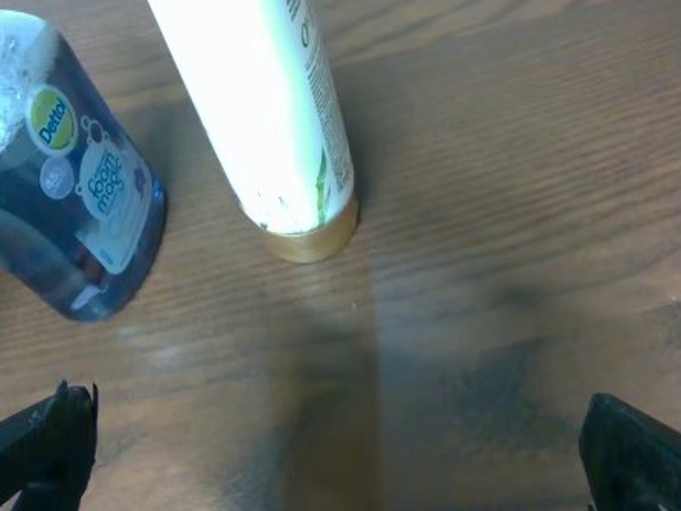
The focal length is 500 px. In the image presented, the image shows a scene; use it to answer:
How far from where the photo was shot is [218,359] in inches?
8.00

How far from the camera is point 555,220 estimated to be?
21.6 cm

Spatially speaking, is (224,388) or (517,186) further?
(517,186)

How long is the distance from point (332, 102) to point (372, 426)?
0.117 metres

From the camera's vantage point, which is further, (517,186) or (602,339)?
(517,186)

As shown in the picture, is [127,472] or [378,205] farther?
[378,205]

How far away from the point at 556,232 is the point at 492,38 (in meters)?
0.131

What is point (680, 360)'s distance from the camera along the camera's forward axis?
7.13 inches

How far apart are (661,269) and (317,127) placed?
0.150 metres

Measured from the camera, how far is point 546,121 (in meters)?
0.244

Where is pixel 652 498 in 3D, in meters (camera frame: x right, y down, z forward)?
(0.049, 0.038, 0.077)

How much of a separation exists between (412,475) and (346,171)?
0.375 feet

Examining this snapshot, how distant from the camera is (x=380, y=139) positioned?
252 mm

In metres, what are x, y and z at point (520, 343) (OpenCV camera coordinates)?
(0.070, 0.034, 0.192)

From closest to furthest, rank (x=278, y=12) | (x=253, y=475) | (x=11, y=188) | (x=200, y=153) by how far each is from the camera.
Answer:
1. (x=278, y=12)
2. (x=11, y=188)
3. (x=253, y=475)
4. (x=200, y=153)

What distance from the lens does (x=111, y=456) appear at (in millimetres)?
189

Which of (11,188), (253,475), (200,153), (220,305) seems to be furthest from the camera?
(200,153)

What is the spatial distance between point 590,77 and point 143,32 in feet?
0.898

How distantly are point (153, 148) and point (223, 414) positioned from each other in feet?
0.501

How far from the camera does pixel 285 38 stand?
0.138 metres

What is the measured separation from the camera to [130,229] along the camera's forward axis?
20.9cm

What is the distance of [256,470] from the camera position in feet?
0.591

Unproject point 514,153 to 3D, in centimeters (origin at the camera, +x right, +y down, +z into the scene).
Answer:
(8.3, -4.9, 23.7)
